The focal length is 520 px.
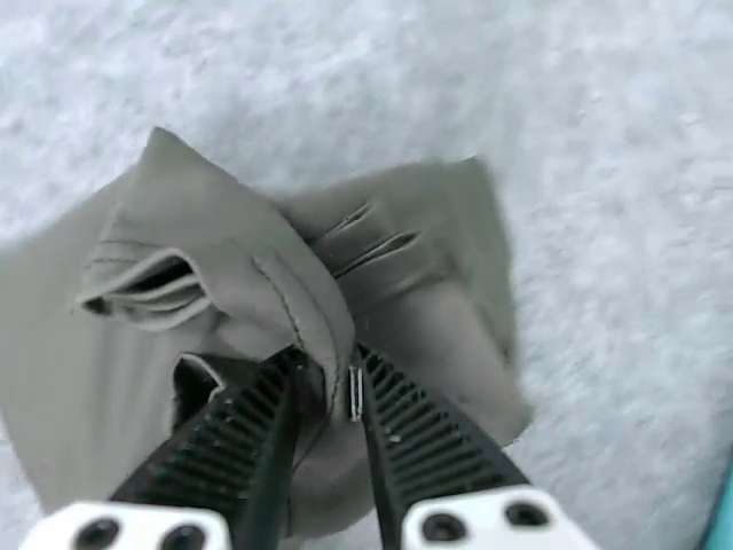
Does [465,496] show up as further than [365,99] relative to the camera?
No

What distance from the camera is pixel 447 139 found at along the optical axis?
222mm

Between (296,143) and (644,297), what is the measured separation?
171mm

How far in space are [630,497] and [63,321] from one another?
247 mm

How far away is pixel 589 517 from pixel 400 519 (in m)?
0.200

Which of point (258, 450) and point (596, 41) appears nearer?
point (258, 450)

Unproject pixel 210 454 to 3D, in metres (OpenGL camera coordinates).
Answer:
(-0.024, -0.031, -0.087)

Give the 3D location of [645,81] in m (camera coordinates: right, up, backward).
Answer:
(0.133, 0.085, -0.238)

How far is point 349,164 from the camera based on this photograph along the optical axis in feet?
0.704

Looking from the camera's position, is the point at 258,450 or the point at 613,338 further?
the point at 613,338

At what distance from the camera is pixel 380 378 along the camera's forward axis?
0.113 meters

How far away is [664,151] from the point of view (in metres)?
0.239

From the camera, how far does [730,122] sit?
0.247 m

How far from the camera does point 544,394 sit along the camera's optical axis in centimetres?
23.2

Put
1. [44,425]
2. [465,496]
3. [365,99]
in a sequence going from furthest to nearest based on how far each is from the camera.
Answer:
[365,99] → [44,425] → [465,496]

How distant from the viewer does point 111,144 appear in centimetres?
20.1

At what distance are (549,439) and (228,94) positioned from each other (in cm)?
20.0

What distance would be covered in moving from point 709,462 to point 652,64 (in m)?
0.186

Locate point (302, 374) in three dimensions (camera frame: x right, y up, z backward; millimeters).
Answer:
(-11, -24, -117)

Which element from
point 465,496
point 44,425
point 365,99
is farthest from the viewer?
point 365,99

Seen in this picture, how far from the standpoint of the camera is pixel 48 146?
19.7 cm

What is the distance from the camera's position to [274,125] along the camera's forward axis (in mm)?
210

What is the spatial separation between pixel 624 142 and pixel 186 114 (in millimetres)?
190
